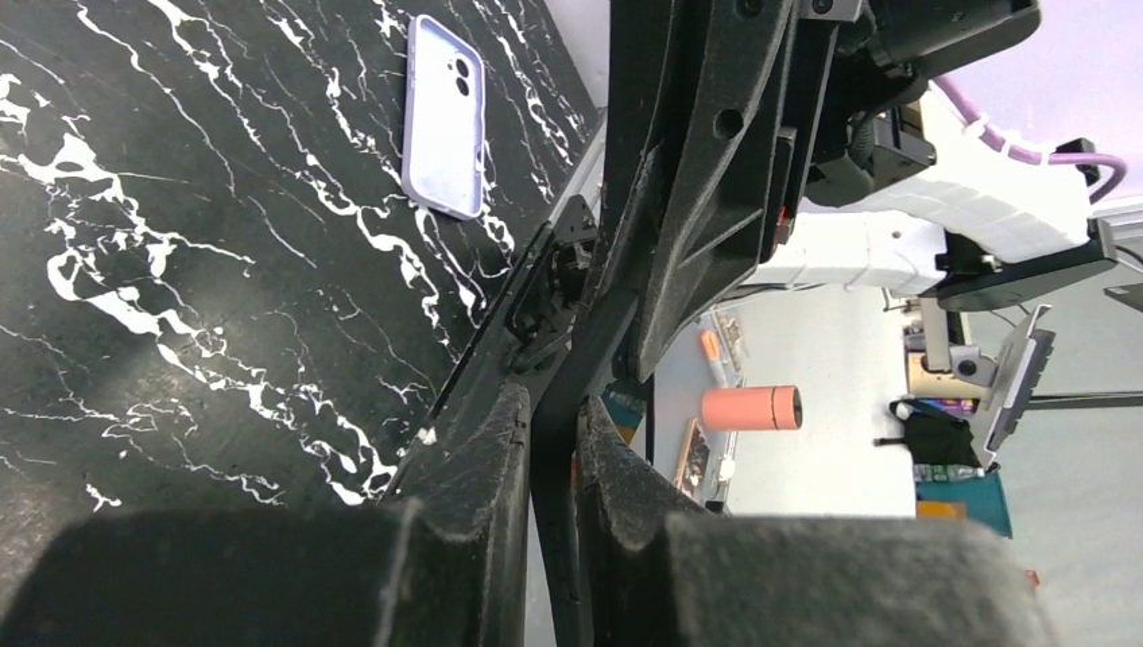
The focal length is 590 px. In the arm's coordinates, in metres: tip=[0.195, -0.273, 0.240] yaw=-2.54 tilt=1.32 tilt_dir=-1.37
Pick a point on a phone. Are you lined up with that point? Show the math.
Phone: at (442, 158)
Going straight down, the gripper lands at: (551, 398)
Offset right in the picture ≈ 0.170 m (as if seen from straight overhead; perspective puts the point's pixel left of the landing spot)
Offset up in the picture ≈ 0.216 m
Picture right, in the arm's axes = (cos(yaw), sin(yaw)) = (cos(-2.54), sin(-2.54)) = (-0.824, -0.566)
Picture up, in the arm's axes = (-sin(yaw), cos(yaw)) = (0.566, -0.824)
Move = offset right × picture right + offset up × picture up = 0.170 × (-0.824, -0.566) + 0.216 × (0.566, -0.824) = (-0.018, -0.274) m
New position = tip + move = (0.195, -0.273) + (-0.018, -0.274) = (0.177, -0.547) m
Distance to move = √((-0.018)² + (-0.274)²) = 0.275 m
Lined up (within 0.02 m)? 0.275 ≥ 0.02, so no
